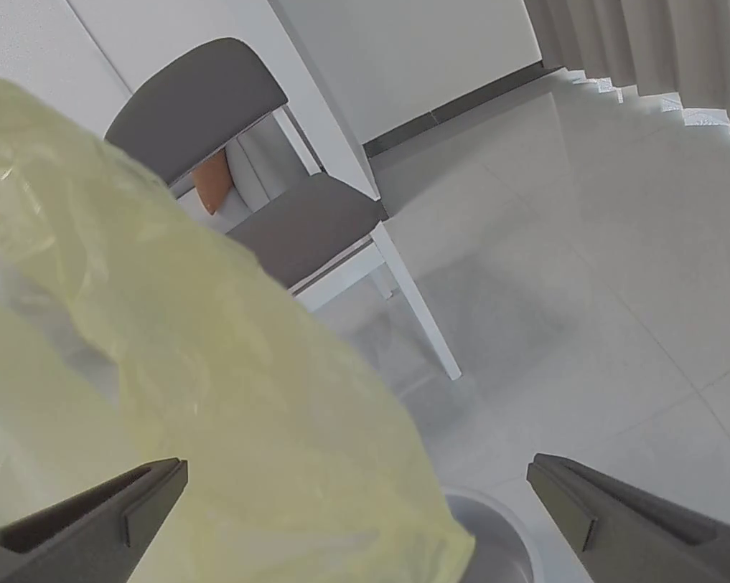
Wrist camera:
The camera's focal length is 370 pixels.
Could you estimate how far the point at (x=584, y=115) is from the camera? Answer: I'd estimate 132 centimeters.
If I'm looking through this camera, how far away is the point at (x=456, y=186)? Answer: About 136 centimeters.
is the point at (x=377, y=176) closer than 81 centimeters to the camera Answer: no
Which has more distance from the camera: the point at (x=606, y=74) or the point at (x=517, y=299)? Answer: The point at (x=606, y=74) is more distant.
What's the depth of the point at (x=291, y=176) in this frame? Answer: Somewhere near 131 centimeters.
